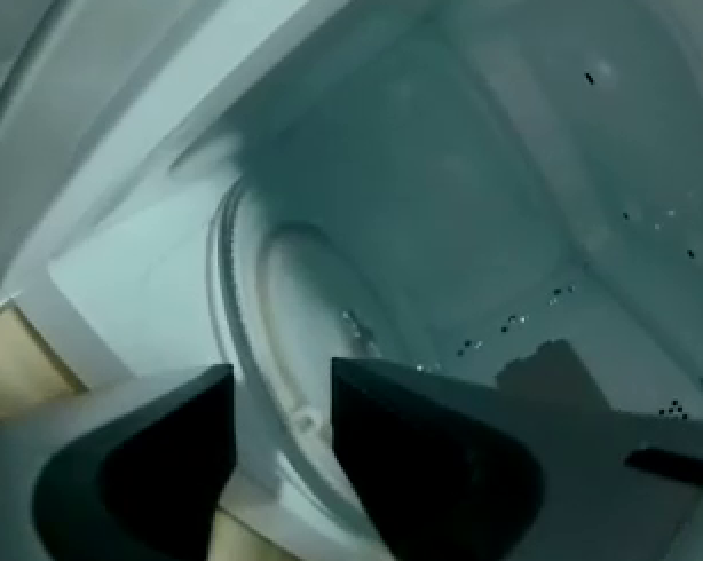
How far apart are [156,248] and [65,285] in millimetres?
38

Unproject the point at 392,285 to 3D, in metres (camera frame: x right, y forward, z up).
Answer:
(0.038, 0.323, -0.005)

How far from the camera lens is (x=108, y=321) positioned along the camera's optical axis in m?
0.087

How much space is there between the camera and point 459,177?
0.286 m

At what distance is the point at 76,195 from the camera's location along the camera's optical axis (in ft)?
0.195

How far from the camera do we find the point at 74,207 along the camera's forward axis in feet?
0.202

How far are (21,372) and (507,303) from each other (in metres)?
0.359

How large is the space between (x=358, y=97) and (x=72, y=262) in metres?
0.244

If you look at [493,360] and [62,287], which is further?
[493,360]

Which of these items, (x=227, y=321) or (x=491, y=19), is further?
(x=491, y=19)

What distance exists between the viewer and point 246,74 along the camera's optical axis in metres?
0.056

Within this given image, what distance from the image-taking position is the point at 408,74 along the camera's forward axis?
0.808 feet

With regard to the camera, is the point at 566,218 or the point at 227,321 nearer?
the point at 227,321

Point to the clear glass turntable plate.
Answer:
[303, 330]

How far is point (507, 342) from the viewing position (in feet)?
1.066

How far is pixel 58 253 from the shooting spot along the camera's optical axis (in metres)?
0.073

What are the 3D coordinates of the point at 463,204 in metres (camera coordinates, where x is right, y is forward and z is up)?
(0.099, 0.297, 0.063)

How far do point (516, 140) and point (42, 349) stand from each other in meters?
0.331
